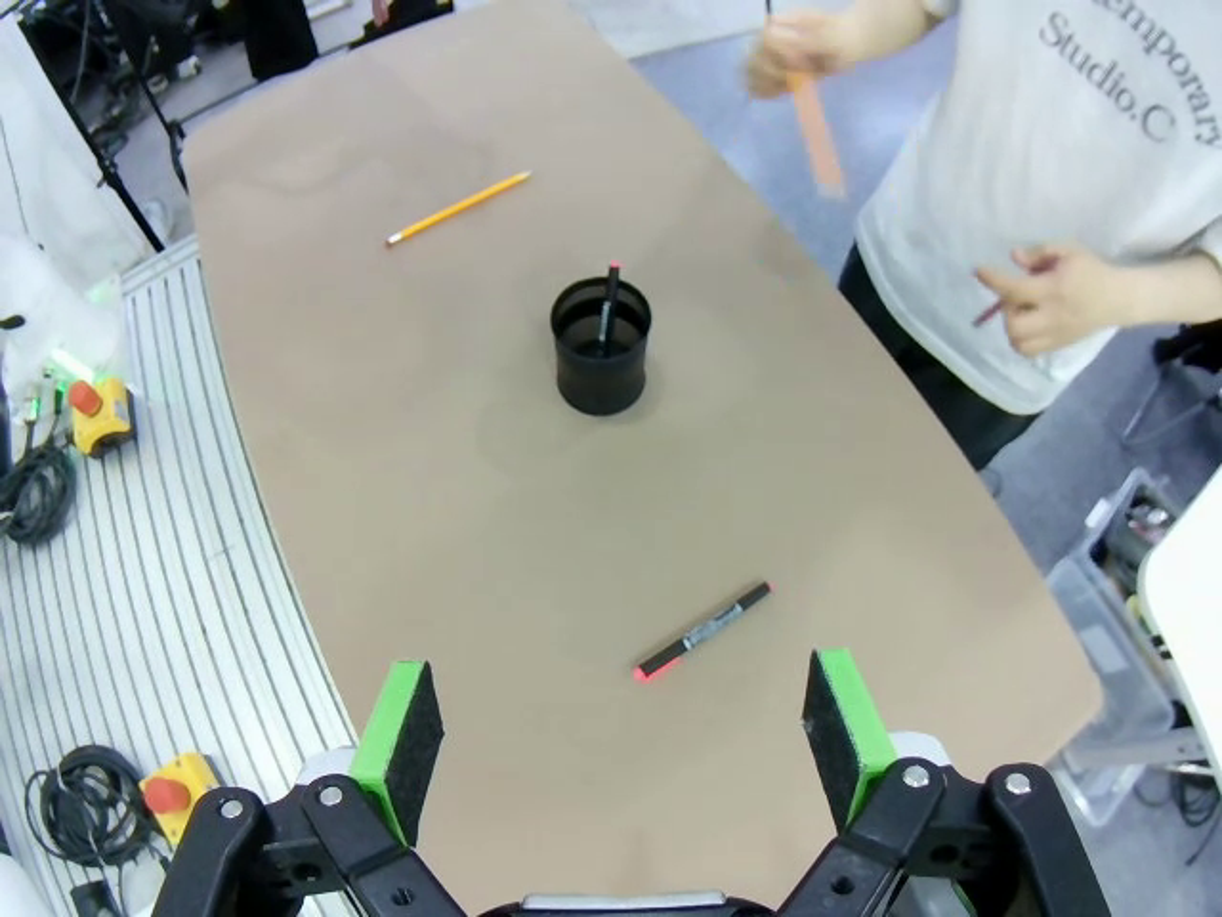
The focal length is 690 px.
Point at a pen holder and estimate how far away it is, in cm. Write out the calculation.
Pixel: (600, 373)
Opposite edges: (600, 277), (600, 415)
Apparent size = 415 - 277 = 138 px
Real size: about 12.2 cm
Depth = focal length * real size / apparent size = 690 * 12.2 / 138 = 61.0 cm
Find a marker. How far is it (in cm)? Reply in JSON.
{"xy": [715, 625], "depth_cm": 54.8}
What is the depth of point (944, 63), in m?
2.308
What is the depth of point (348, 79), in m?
0.819
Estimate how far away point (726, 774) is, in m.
0.512
